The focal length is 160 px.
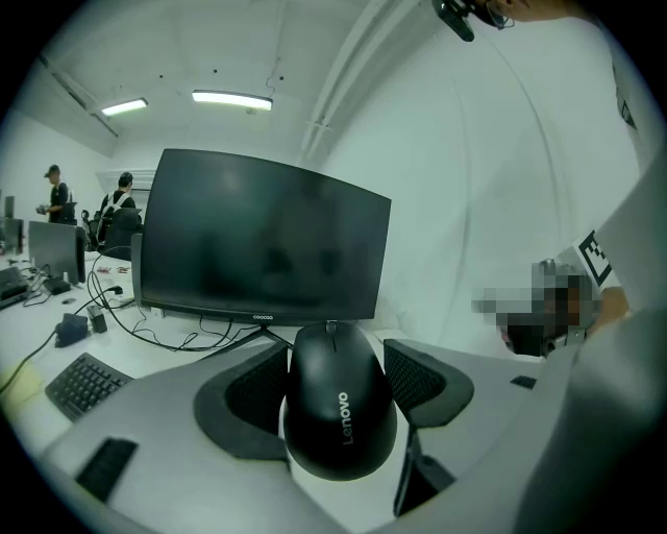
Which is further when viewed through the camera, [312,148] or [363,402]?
[312,148]

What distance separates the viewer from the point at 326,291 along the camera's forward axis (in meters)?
0.380

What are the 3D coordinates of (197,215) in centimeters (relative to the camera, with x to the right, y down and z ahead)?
(-27.6, -10.2, 24.9)

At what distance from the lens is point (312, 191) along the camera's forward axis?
1.102 ft

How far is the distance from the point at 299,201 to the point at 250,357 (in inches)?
12.84

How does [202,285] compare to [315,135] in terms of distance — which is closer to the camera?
[202,285]

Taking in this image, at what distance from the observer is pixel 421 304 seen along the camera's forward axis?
559mm

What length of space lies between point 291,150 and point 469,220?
3.189m

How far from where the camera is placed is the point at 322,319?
387 mm

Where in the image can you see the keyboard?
[84,385]

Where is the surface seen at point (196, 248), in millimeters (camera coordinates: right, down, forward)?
(-279, -35, 257)

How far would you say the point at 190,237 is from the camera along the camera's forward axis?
24.9 centimetres

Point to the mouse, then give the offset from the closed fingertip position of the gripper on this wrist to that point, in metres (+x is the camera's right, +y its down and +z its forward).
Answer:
(339, 412), offset (-0.006, 0.015, -0.052)

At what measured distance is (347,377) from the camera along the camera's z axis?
0.076 metres

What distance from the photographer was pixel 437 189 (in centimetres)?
54.3

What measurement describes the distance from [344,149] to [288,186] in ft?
6.461

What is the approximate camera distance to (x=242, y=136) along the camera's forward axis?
212.7 cm

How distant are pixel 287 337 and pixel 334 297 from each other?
192 mm

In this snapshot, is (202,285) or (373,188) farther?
(373,188)
